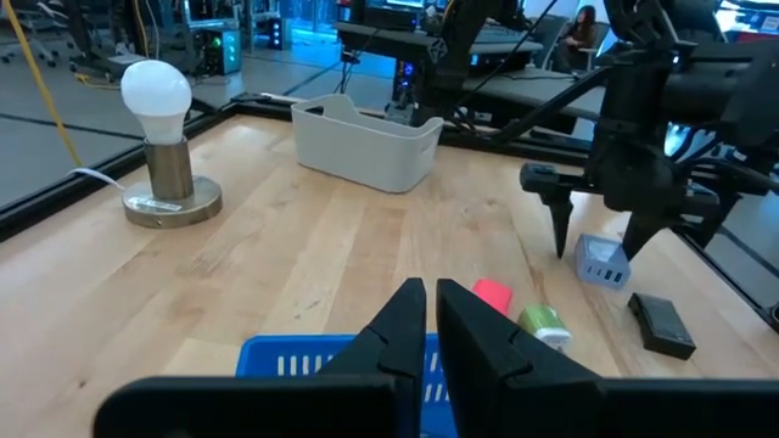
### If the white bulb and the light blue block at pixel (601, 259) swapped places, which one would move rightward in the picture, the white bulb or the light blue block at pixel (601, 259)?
The white bulb

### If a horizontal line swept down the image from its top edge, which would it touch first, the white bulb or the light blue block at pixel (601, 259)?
The white bulb

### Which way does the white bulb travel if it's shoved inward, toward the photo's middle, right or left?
Right

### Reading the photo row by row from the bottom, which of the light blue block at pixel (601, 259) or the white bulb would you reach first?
The light blue block

